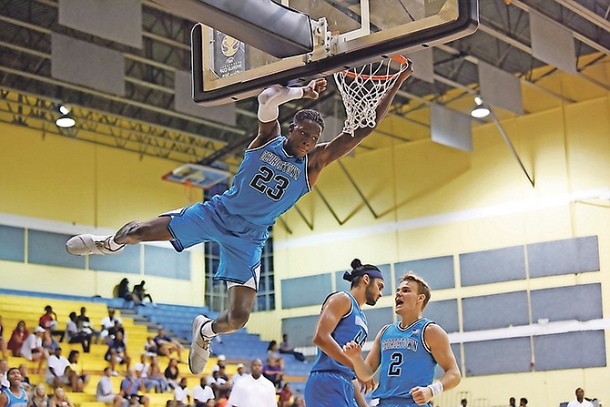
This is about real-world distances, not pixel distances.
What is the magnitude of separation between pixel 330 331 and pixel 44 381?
1262cm

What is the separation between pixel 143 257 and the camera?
28703mm

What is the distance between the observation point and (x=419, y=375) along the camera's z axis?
753cm

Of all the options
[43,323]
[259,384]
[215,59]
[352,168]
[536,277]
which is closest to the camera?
[215,59]

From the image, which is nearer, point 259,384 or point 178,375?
point 259,384

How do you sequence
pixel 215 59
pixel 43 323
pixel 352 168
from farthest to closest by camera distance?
pixel 352 168
pixel 43 323
pixel 215 59

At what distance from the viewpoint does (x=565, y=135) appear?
2602 centimetres

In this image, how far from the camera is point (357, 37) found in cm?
710

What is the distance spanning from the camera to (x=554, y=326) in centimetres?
2541

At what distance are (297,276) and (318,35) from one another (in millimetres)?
23992

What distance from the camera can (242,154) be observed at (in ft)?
101

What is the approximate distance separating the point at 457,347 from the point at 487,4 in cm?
985

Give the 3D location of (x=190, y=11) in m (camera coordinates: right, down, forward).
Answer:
(-0.72, -1.21, 6.05)

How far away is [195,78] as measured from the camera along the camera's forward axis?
25.9ft

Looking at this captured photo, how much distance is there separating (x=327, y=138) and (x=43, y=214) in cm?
832

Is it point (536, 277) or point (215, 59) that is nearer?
point (215, 59)

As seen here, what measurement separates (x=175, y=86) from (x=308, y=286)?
9.37 metres

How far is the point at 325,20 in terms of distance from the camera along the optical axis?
7.23 meters

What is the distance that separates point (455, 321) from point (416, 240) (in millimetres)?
2802

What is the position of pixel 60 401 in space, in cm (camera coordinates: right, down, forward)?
(-428, 347, 1677)

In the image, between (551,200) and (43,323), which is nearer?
(43,323)

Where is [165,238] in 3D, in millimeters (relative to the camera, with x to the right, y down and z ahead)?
(-1134, 281, 7777)

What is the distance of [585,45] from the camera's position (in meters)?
25.6
